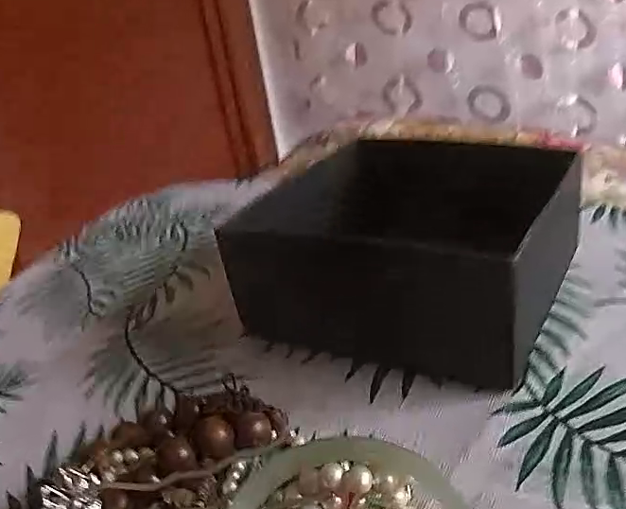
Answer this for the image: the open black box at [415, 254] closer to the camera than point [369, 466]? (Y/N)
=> N
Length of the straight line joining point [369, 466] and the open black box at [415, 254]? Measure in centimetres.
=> 7.4
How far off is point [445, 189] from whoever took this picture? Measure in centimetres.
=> 31.1
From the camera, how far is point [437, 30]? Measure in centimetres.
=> 202.4
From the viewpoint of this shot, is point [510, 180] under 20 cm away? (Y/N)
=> N
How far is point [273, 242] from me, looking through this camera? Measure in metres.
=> 0.228
